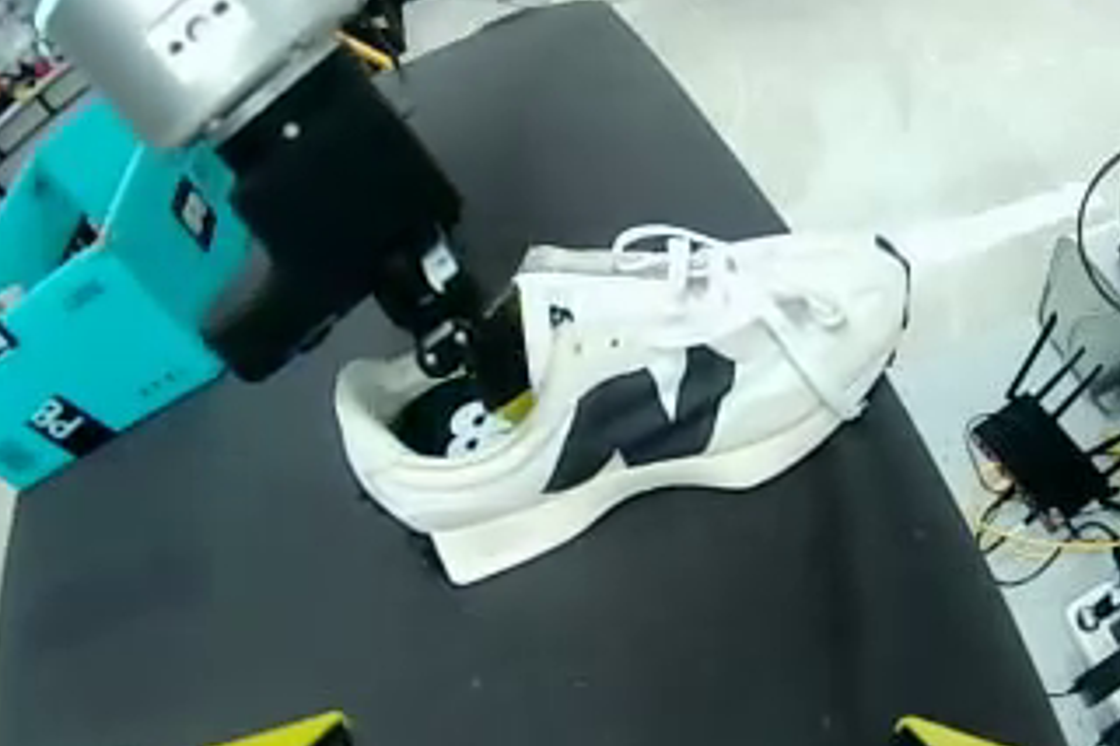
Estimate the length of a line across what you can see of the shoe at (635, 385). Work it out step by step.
Actual size ≈ 11.7 cm
Edges: (590, 253), (669, 485)
Apparent size = √((669 − 590)² + (485 − 253)²) = 245 px
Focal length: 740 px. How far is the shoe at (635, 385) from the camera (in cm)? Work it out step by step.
Distance from the camera = focal length × actual size / apparent size = 740 × 11.7 / 245 = 35.3 cm
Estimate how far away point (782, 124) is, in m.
1.659
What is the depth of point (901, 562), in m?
0.324
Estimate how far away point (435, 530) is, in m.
0.367
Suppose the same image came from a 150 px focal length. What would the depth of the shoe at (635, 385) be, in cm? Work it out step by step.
Distance from the camera = focal length × actual size / apparent size = 150 × 11.7 / 245 = 7.2 cm
